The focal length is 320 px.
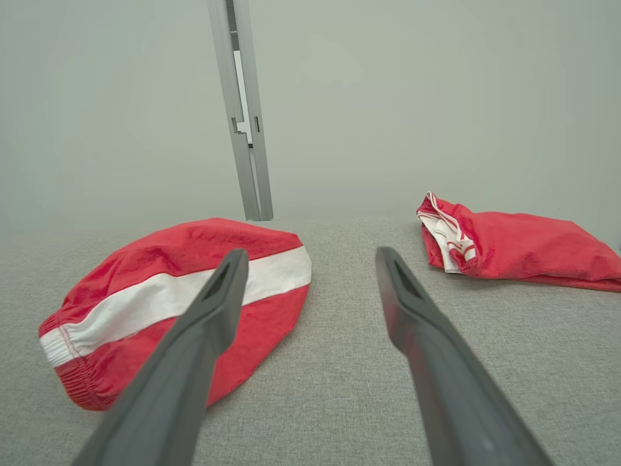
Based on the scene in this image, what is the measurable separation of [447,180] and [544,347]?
0.576m

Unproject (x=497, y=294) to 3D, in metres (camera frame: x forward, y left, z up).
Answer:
(0.321, -0.187, -0.061)

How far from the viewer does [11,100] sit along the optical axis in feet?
2.435

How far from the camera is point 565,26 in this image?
2.040 ft

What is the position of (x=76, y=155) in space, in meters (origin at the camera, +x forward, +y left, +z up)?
(0.798, 0.609, 0.201)

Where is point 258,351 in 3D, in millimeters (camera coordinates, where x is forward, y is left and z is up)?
(257, 42, -95)

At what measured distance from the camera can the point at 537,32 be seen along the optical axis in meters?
0.630

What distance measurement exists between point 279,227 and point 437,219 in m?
0.225

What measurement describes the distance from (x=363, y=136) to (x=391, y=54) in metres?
0.176

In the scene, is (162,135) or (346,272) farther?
(162,135)

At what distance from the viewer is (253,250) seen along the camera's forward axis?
11.59 inches

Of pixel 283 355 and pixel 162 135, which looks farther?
pixel 162 135

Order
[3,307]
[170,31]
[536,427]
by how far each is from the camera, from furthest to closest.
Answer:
[170,31] → [3,307] → [536,427]

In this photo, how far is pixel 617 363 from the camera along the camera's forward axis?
0.806 ft

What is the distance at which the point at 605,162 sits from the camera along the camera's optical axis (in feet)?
2.399

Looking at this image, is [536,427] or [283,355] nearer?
[536,427]

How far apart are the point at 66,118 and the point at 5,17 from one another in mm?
239

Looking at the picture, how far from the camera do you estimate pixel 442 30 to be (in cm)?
64.0

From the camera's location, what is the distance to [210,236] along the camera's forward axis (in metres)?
0.280

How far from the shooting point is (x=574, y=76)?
0.660 meters

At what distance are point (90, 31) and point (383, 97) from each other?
0.663 m

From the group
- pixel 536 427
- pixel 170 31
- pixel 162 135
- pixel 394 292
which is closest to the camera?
pixel 394 292

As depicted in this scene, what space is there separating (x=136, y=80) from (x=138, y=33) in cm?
9.6
